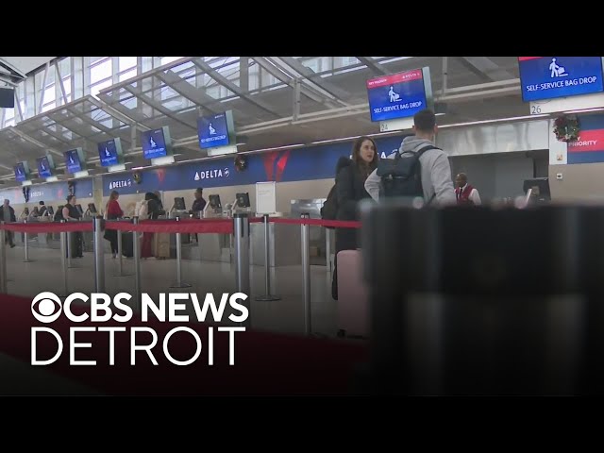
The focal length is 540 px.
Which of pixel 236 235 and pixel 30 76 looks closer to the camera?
pixel 236 235

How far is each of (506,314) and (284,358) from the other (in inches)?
51.6

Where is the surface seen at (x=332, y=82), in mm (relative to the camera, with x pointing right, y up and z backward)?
(592, 2778, -10367)

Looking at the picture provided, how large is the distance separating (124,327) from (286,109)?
9.03 meters

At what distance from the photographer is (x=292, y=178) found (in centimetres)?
1320

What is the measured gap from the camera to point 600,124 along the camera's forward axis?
7.95 m

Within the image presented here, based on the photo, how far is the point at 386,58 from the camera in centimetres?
889

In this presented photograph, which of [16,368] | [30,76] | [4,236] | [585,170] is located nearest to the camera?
[16,368]

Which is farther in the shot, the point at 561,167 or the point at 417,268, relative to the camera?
the point at 561,167

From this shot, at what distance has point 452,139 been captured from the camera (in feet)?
32.8

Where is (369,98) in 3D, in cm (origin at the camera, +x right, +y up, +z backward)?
(112, 213, -893)

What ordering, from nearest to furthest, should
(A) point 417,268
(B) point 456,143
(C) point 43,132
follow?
1. (A) point 417,268
2. (B) point 456,143
3. (C) point 43,132

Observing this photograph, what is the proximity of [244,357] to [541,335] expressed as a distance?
1538 millimetres

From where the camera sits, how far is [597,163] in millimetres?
8031

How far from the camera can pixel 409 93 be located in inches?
325

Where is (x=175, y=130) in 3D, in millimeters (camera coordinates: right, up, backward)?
(-3548, 2678, -15016)

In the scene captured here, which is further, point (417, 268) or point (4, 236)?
point (4, 236)

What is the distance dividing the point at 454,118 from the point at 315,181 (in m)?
4.16

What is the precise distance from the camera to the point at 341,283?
371 centimetres

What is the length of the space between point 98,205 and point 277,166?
1023cm

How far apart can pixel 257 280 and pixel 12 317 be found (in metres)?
3.85

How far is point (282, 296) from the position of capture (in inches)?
230

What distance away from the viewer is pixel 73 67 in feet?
68.0
